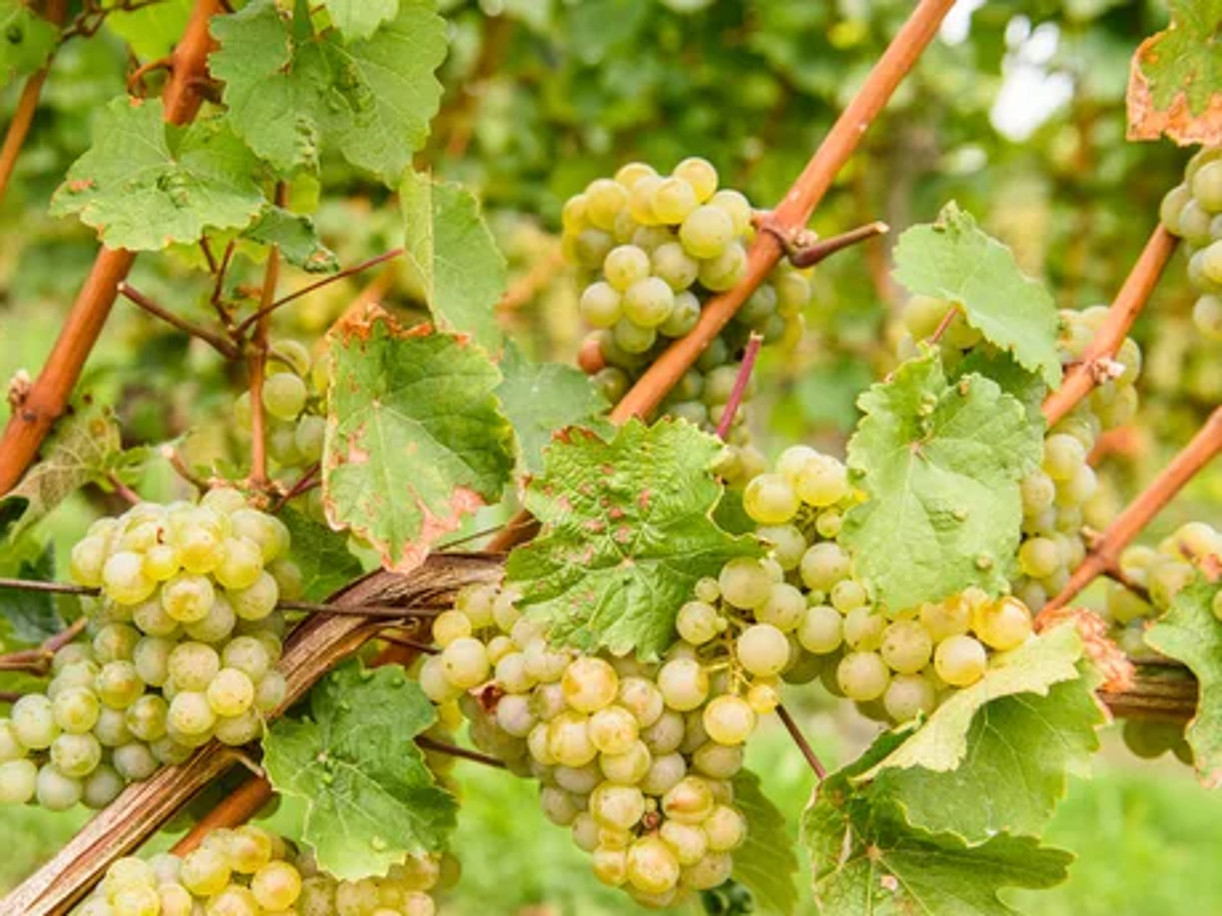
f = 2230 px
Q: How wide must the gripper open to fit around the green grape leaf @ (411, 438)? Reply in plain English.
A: In reality, the green grape leaf @ (411, 438) is 2.7 inches wide.
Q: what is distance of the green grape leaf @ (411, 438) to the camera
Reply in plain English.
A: The camera is separated from the green grape leaf @ (411, 438) by 25.2 inches.
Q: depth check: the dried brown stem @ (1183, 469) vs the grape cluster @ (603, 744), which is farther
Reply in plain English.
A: In terms of distance to the camera, between the dried brown stem @ (1183, 469) and the grape cluster @ (603, 744) the larger belongs to the dried brown stem.
